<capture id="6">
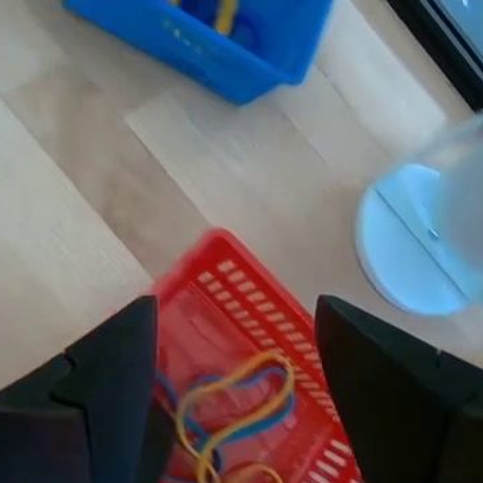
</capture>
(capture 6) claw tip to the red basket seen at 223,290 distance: 5 inches.
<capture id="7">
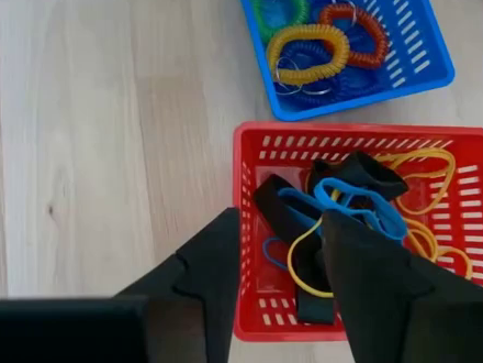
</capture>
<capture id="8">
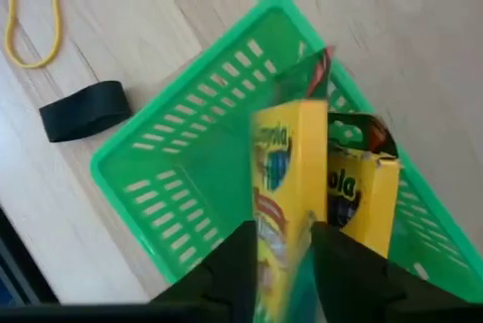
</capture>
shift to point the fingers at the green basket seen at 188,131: Left by 2 inches / up by 1 inch.
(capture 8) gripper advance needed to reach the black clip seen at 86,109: 4 inches.
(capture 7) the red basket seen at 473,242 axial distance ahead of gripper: 3 inches.
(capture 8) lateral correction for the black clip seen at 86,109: Left by 4 inches.
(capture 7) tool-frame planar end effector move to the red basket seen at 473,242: Right by 5 inches / down by 3 inches.
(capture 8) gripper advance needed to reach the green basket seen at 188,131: 3 inches.
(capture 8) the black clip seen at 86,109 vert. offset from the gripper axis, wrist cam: Up by 1 inch.
